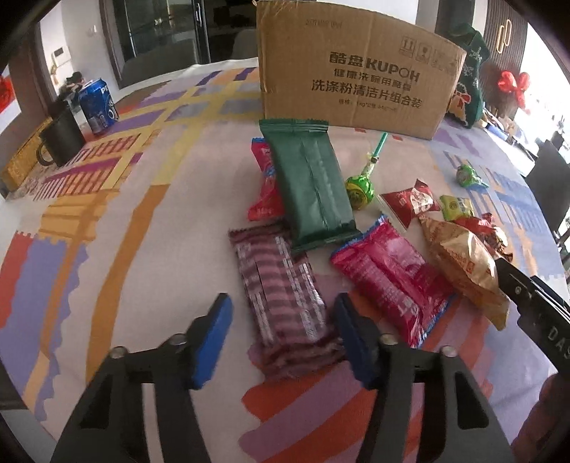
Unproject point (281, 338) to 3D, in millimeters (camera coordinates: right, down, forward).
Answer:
(0, 51, 109)

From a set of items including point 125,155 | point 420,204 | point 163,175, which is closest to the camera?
point 420,204

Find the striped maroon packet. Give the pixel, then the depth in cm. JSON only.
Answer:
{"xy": [285, 303], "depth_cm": 11.5}

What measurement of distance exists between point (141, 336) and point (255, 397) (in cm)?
7.9

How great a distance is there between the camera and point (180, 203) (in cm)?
16.3

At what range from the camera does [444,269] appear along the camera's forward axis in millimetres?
108

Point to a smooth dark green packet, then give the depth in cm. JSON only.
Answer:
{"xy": [314, 189], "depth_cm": 13.3}

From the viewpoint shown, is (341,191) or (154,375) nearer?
(154,375)

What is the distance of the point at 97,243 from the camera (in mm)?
143

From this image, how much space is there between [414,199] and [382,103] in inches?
5.18

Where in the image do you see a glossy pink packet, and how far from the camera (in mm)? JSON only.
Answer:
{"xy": [392, 281], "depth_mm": 112}

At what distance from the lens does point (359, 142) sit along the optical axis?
208 mm

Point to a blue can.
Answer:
(98,105)

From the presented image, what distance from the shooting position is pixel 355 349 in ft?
0.261

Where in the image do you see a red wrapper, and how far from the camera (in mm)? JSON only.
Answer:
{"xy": [264, 185], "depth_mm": 152}

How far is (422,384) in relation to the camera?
9.0 centimetres

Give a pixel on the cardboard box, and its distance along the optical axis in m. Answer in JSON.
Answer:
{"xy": [356, 78], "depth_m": 0.167}

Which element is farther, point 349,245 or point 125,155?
point 125,155

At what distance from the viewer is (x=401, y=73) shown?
15.0 cm

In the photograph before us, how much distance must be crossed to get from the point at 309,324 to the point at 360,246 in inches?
2.19

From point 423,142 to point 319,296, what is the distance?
0.252m

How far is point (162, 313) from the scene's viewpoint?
0.116 metres

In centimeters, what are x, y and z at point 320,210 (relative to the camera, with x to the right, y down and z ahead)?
(2.3, -1.9, 13.2)
